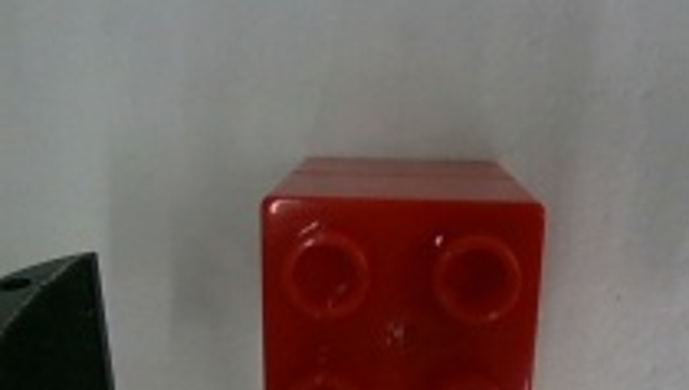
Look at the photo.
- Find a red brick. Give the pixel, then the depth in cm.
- <401, 332>, 8.0 centimeters
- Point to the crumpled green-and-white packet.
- I don't see any crumpled green-and-white packet in this image.
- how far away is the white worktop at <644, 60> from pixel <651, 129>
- 1.1 centimeters
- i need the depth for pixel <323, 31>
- 11.5 centimeters.
